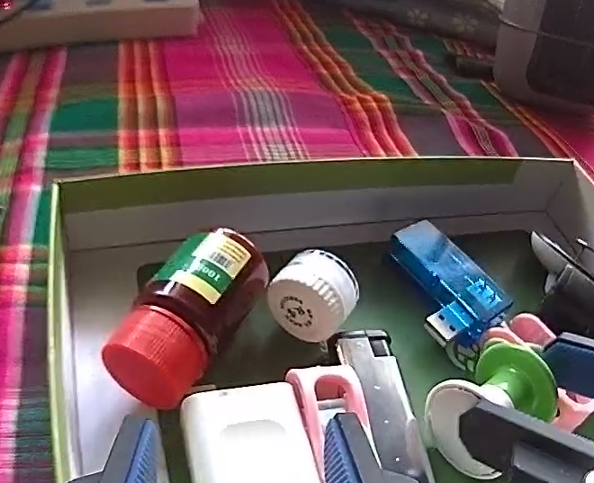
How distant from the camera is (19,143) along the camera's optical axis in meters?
0.252

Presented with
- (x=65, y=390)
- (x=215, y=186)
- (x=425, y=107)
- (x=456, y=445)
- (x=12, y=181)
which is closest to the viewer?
(x=65, y=390)

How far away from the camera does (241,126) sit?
289mm

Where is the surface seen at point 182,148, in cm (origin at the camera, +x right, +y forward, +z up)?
(-5.6, 26.6, 4.6)

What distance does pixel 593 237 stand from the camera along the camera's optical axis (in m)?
0.246

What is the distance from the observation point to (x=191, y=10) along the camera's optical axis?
14.30 inches

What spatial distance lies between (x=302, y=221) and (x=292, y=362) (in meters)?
0.065

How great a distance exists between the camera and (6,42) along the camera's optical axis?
33.0 cm

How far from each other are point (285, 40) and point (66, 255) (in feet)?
0.887

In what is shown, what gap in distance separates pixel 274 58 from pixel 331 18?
0.384 ft

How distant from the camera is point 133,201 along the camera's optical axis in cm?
19.7

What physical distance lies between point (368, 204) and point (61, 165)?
0.464 ft

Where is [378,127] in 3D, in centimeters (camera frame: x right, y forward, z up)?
(4.8, 31.4, 6.6)

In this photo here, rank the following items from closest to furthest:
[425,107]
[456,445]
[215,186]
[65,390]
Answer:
[65,390], [456,445], [215,186], [425,107]

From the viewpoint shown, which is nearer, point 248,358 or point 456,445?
point 456,445

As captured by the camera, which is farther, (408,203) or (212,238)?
(408,203)

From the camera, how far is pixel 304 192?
0.717 feet

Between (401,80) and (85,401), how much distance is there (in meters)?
0.305

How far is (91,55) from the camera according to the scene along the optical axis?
1.109 ft

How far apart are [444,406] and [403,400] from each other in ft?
0.044

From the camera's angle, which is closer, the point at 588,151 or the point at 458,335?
the point at 458,335

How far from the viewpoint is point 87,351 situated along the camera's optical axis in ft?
0.565

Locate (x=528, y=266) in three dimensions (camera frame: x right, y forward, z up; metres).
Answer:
(0.108, 0.243, -0.010)
